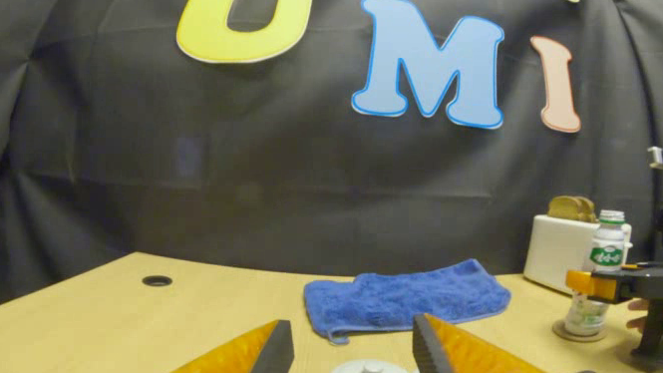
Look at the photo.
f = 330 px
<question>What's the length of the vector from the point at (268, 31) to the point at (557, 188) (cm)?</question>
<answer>80.7 centimeters.</answer>
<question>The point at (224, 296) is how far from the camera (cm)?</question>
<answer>50.2 centimeters.</answer>
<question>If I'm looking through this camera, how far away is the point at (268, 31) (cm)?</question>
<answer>58.9 centimeters.</answer>
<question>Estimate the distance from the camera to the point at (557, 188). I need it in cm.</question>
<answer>67.9 centimeters.</answer>
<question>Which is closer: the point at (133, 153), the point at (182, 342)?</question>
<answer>The point at (182, 342).</answer>
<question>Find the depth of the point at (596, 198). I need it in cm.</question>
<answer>69.1 centimeters.</answer>
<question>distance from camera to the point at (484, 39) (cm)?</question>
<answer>63.0 centimeters.</answer>
